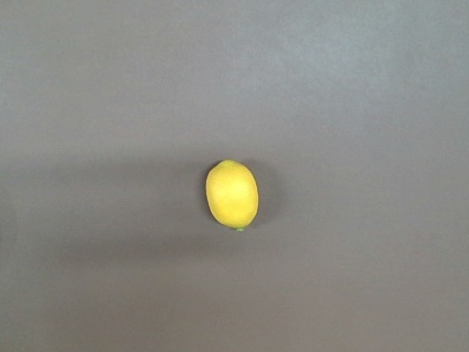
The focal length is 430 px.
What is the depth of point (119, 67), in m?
0.525
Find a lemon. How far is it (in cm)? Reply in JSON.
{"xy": [232, 188], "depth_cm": 50.8}
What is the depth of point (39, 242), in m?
0.596
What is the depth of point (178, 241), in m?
0.587
